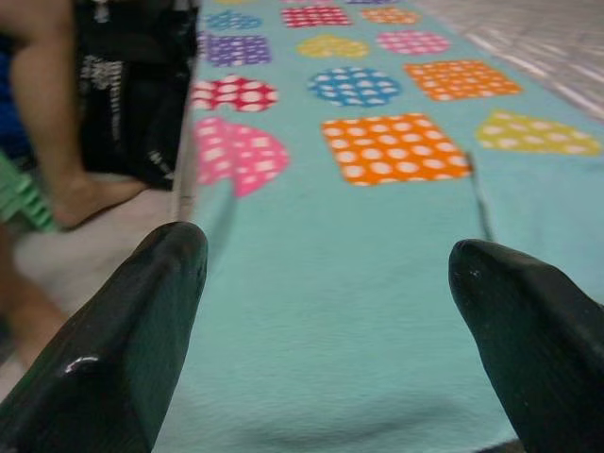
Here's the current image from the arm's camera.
Q: Depth of the surface at (376, 114) from the viewer?
A: 482 mm
Q: Which is at a greater distance from the camera, the surface at (33, 96) or the surface at (543, 381)?
A: the surface at (33, 96)
Q: Give the 3D distance separating the surface at (197, 145) and the surface at (513, 259).
A: 367 mm
Q: Quick one: the surface at (197, 145) nearer the lens than the surface at (513, 259)?
A: no
